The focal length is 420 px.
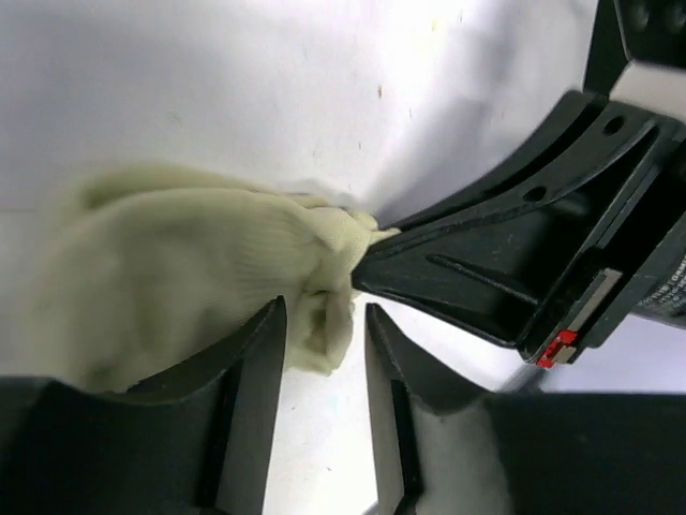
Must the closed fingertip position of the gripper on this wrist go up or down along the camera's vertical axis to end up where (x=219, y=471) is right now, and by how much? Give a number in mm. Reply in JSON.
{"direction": "down", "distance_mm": 19}

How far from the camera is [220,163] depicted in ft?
0.427

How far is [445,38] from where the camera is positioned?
0.192 meters

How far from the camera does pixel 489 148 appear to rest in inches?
10.23

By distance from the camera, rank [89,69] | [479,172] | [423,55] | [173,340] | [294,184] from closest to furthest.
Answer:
[89,69], [173,340], [294,184], [423,55], [479,172]

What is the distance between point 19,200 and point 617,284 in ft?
0.616

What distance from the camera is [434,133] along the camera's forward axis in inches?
8.30

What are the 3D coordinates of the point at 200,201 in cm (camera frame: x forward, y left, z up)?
(12.3, 4.1, 1.7)

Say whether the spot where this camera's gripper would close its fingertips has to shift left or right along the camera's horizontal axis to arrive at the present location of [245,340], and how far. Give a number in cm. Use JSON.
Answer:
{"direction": "left", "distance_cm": 1.7}

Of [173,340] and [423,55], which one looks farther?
[423,55]

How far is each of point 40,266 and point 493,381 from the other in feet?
1.414

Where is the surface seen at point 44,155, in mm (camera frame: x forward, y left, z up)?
(97, 69, 25)

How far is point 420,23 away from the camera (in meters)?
0.176

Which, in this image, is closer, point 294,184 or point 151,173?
point 151,173

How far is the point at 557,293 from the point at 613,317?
0.85 inches

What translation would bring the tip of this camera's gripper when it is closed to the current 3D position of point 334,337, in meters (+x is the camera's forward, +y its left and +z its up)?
(0.028, -0.003, -0.015)

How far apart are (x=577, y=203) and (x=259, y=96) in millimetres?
118

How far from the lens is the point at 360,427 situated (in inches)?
10.06

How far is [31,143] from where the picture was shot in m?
0.094

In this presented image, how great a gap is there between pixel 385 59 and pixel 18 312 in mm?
150

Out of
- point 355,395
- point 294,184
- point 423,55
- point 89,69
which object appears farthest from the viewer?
point 355,395

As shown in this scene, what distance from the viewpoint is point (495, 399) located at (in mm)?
34

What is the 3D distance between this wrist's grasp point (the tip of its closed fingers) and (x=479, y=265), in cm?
6.9

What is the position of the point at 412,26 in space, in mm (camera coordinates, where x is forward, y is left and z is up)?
(173, -29, 97)

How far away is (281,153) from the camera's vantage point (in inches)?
5.75

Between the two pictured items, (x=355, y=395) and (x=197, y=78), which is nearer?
(x=197, y=78)

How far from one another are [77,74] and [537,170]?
15.6 cm
